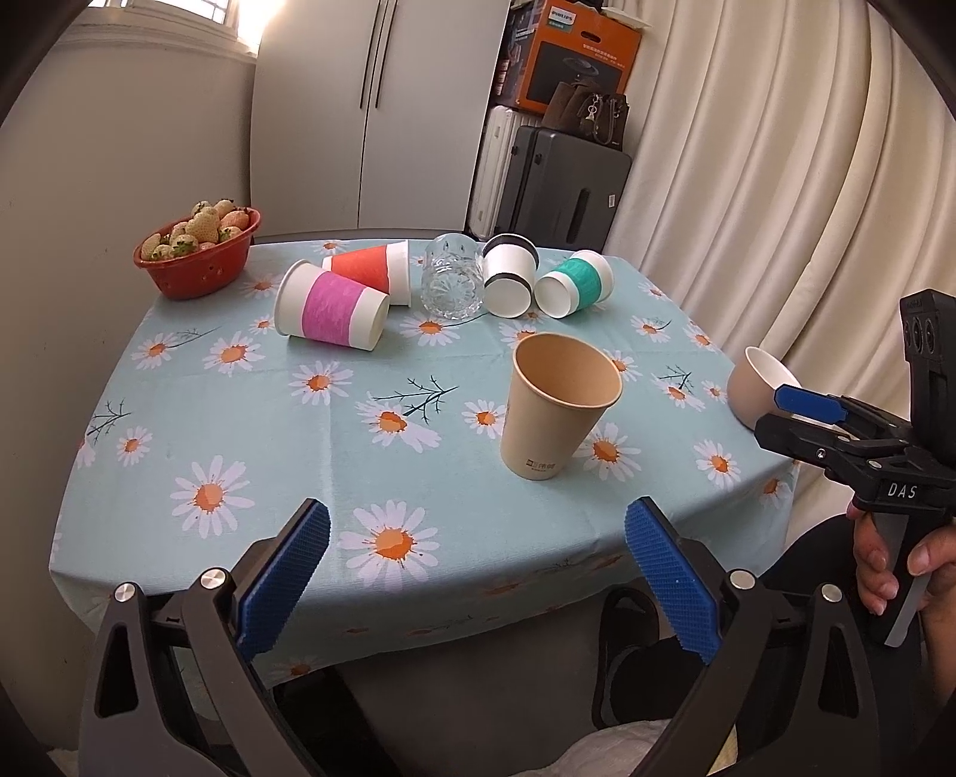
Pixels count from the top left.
If a flashlight at the orange cup at (x=380, y=268) were aimed straight at the beige cup at (x=566, y=384), which way across the photo would its beam point, right or left?
right
Seen by the camera, which item is not farther left, the beige cup at (x=566, y=384) or the orange cup at (x=380, y=268)?
the beige cup
